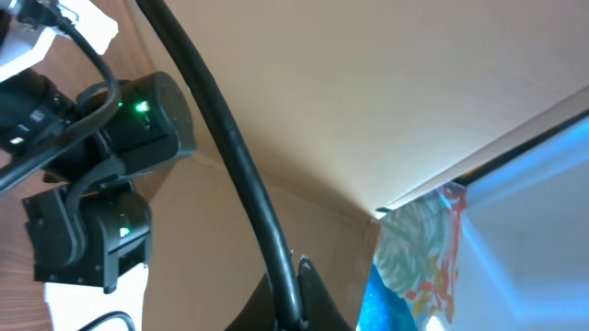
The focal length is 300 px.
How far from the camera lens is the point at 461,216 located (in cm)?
256.8

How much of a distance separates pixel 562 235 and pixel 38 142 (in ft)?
8.031

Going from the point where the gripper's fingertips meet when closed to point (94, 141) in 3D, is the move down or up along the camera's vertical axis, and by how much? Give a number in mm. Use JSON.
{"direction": "up", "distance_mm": 53}

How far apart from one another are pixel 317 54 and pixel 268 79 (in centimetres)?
14.1

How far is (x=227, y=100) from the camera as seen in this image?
739 millimetres

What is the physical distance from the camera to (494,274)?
229.8 centimetres

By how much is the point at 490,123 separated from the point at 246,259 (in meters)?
0.781

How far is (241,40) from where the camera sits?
0.545m

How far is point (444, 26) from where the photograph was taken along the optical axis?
1.282 ft

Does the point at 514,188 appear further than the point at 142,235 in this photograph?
Yes

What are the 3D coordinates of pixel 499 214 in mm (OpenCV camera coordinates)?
(1507, 357, 2183)

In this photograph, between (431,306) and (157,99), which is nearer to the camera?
(157,99)

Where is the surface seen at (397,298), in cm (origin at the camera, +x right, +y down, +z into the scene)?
(83.2, 107.8, 242.1)

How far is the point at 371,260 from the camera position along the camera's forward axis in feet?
3.392

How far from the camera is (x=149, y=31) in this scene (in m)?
0.620

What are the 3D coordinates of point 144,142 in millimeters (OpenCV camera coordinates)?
(-112, -18, 222)

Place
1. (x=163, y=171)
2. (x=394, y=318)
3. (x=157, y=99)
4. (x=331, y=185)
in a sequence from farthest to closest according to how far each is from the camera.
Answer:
(x=394, y=318) > (x=163, y=171) > (x=331, y=185) > (x=157, y=99)

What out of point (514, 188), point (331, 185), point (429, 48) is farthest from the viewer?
point (514, 188)

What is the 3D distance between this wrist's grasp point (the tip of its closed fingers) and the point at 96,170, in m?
0.197

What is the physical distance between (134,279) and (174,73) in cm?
57.6

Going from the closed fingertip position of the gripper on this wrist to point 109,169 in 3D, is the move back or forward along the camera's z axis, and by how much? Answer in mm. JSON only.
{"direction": "forward", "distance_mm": 128}

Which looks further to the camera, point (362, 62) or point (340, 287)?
point (340, 287)

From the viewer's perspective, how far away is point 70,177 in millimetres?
232

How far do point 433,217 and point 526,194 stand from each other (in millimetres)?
807

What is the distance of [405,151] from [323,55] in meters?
0.291

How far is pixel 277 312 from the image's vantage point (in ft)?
0.209

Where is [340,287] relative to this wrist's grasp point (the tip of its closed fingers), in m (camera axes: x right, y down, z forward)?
(0.153, 0.367, 0.891)
